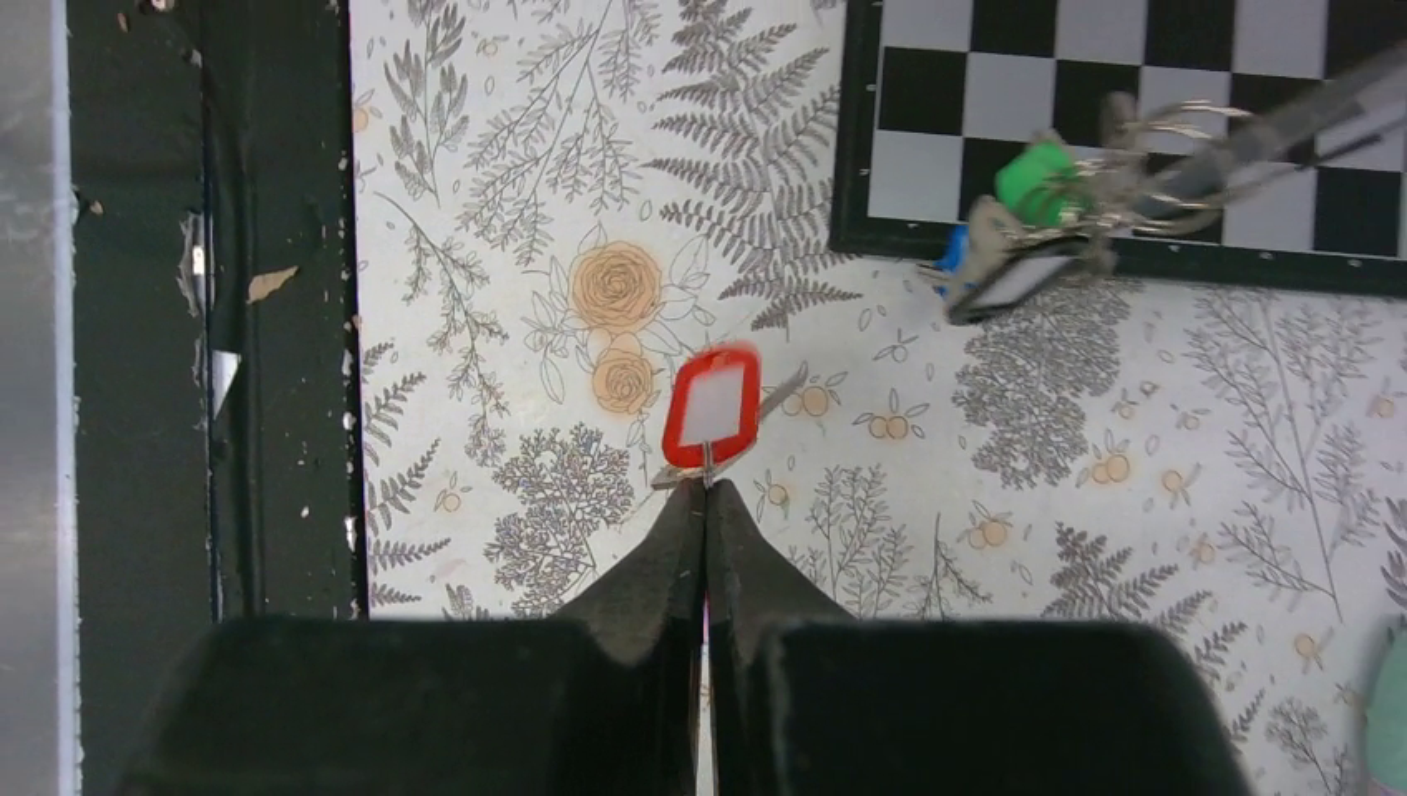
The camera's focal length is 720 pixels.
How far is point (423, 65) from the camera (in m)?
0.316
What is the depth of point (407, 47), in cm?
31.6
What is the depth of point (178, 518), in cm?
30.6
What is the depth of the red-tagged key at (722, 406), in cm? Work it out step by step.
True size: about 2.1 cm
Edge pixels: (669, 406), (759, 406)
Size in the image = 759 - 669 = 90 px
Depth = focal length * true size / size in the image = 720 * 2.1 / 90 = 16.8 cm
